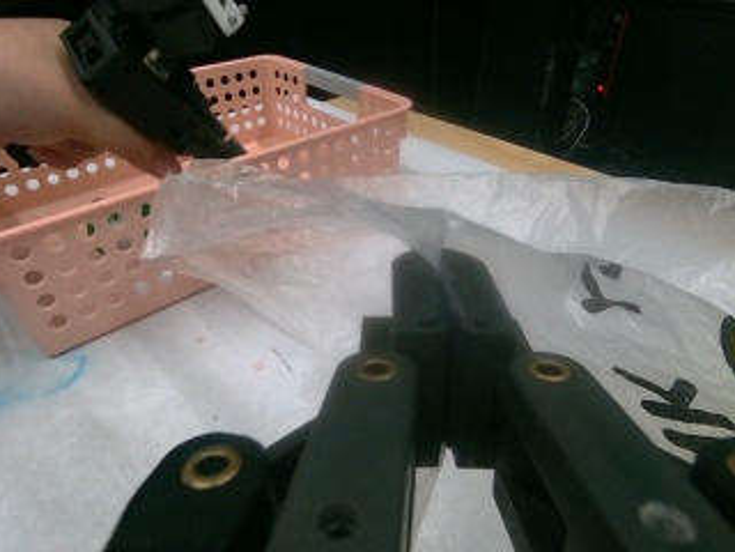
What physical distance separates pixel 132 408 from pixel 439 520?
0.160m

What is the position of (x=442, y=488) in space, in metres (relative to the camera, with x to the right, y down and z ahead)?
(0.031, 0.088, 0.203)

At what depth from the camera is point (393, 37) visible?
137.9 cm

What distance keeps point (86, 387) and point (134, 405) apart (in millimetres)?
33

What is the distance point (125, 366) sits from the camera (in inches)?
10.84

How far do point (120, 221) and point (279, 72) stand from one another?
28.5 centimetres

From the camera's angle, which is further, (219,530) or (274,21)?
(274,21)

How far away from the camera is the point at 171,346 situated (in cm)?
28.6

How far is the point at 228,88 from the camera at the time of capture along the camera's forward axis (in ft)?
1.559

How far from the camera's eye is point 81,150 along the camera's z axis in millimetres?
300

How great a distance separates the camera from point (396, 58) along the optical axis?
4.629 feet

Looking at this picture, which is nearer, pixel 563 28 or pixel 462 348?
pixel 462 348

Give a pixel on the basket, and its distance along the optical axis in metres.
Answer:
[79, 277], 0.265 metres

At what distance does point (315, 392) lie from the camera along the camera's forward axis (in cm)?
25.4

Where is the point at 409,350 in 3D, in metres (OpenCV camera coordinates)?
(0.007, 0.012, 0.079)

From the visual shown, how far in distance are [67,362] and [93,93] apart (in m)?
0.145

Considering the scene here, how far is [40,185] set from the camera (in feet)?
1.359
